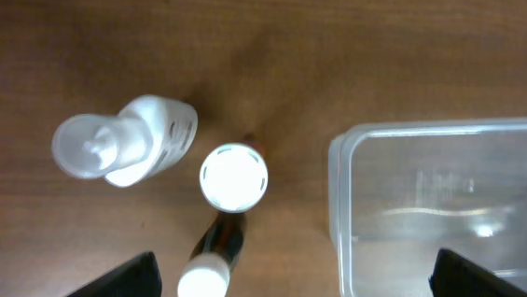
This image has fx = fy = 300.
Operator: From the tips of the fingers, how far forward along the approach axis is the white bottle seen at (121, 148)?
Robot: about 6.7 cm
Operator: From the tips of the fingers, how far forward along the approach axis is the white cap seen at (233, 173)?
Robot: about 6.6 cm
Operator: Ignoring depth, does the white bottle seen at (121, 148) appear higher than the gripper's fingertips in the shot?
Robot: yes
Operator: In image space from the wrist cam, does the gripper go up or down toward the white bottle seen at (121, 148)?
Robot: up
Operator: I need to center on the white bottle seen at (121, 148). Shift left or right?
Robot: left
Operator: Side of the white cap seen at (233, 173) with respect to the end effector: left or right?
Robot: left
